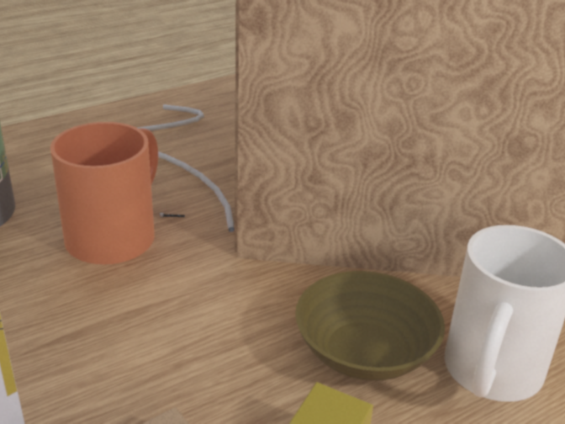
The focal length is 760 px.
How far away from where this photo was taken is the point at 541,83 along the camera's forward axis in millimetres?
523

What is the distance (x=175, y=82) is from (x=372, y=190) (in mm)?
1888

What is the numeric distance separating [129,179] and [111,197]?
19 mm

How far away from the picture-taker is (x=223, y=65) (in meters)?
2.51

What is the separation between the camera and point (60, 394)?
49.7cm

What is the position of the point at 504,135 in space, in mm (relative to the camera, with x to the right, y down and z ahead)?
(158, -55, 546)

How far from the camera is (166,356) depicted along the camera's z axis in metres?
0.53

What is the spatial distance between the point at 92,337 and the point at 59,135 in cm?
16.8

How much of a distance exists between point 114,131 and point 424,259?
27.4 centimetres

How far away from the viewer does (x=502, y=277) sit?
53.4cm

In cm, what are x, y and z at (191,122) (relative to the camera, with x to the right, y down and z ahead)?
(-9.9, -9.7, 82.2)

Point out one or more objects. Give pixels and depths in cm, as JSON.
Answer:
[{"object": "mug", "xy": [511, 309], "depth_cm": 46.4}, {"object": "bowl", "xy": [369, 324], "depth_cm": 56.1}]

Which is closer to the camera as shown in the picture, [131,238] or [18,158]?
[131,238]

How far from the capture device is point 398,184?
57.6 cm

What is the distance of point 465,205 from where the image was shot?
58.1 centimetres

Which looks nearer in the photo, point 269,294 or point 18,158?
point 269,294

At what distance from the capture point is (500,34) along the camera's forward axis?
507 mm
